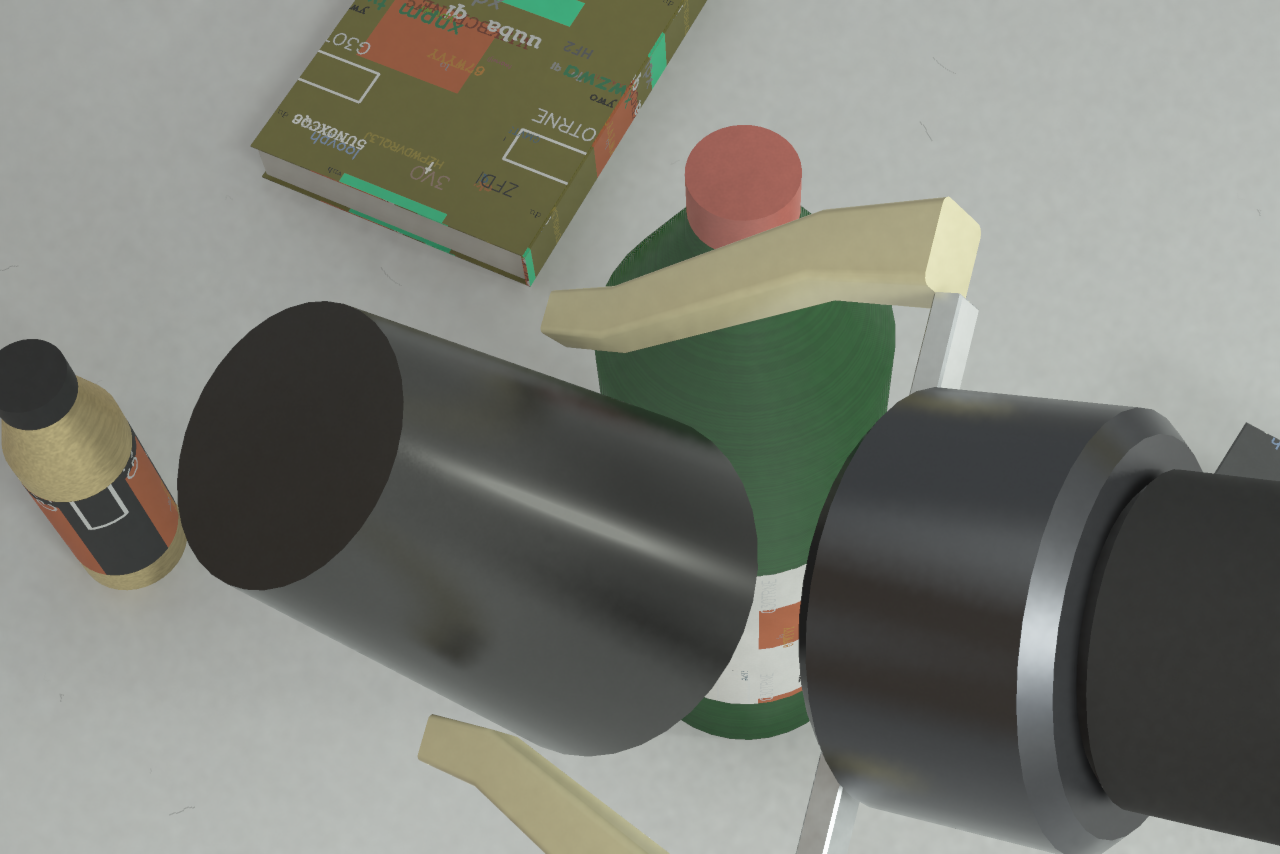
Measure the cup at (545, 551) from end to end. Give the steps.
Physical span ≈ 12.8 cm
Opposite edges: (207, 382), (736, 647)
Span in the image = √((736 − 207)² + (647 − 382)²) = 592 px
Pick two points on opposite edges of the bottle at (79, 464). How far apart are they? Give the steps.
Physical span ≈ 4.3 cm
Opposite edges: (32, 496), (132, 430)
Span in the image = √((132 − 32)² + (496 − 430)²) = 120 px
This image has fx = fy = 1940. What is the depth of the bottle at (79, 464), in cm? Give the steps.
Distance from the camera = focal length × physical span / span in the image = 1940 × 4.3 / 120 = 69.5 cm
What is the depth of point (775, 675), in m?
0.691
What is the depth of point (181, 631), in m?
0.782
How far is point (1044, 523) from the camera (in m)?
0.296
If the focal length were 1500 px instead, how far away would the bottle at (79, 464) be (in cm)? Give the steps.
Distance from the camera = focal length × physical span / span in the image = 1500 × 4.3 / 120 = 53.8 cm
